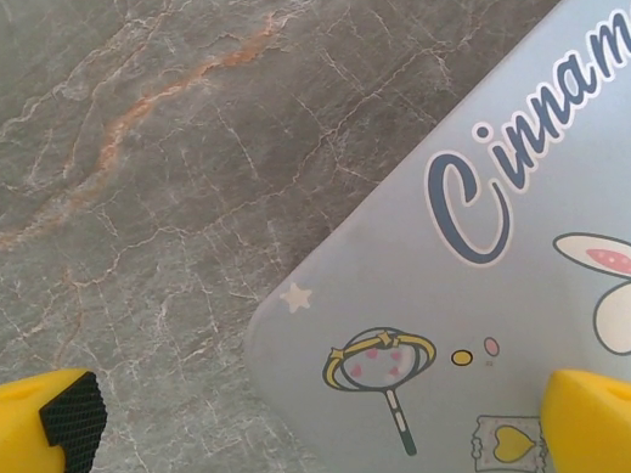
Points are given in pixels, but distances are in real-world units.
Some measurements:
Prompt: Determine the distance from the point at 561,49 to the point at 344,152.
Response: 8.7 cm

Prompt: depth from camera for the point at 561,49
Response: 9.8 cm

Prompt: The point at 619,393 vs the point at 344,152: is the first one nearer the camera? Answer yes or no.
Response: yes

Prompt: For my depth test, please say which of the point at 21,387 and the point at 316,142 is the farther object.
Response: the point at 316,142

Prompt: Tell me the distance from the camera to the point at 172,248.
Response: 17.5 cm

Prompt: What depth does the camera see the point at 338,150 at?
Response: 17.5 cm

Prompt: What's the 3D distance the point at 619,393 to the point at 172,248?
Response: 14.2 cm

